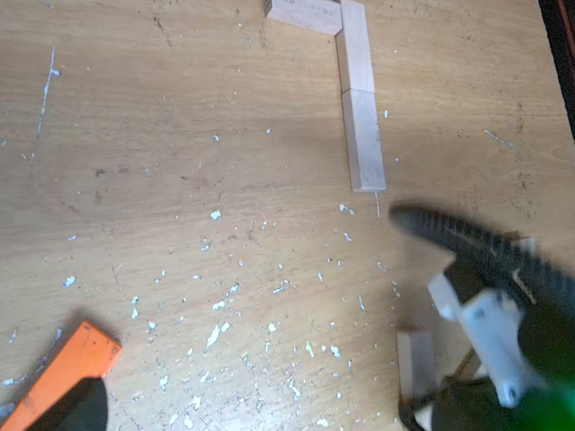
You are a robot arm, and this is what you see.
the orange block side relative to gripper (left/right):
Left.
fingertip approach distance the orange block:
0.083 m.
